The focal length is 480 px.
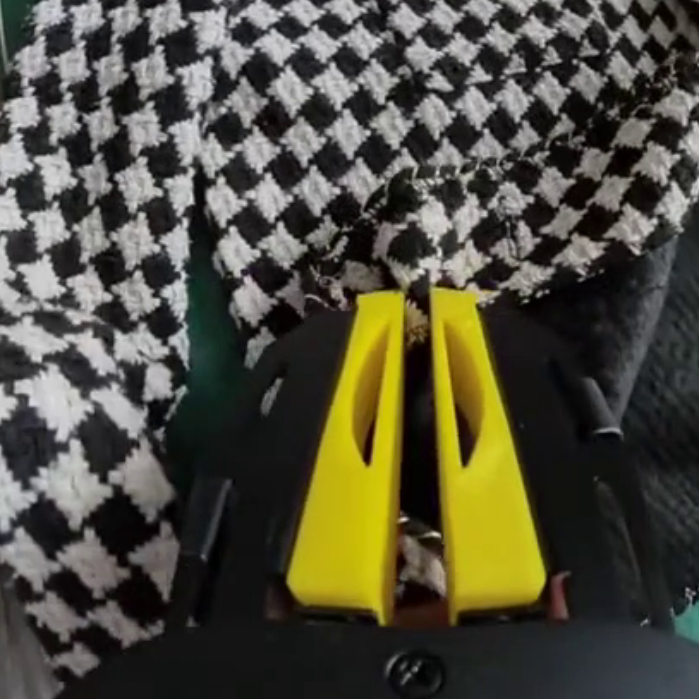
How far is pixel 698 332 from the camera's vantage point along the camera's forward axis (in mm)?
196

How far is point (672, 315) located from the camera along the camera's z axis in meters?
0.20

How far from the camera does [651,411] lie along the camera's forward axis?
0.646 feet

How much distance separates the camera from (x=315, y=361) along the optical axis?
0.333 ft

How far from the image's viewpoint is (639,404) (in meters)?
0.20

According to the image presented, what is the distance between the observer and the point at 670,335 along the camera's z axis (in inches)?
7.77

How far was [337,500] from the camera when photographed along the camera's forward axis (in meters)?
0.08

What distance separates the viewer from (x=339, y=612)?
65 millimetres

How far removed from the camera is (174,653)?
0.05 m
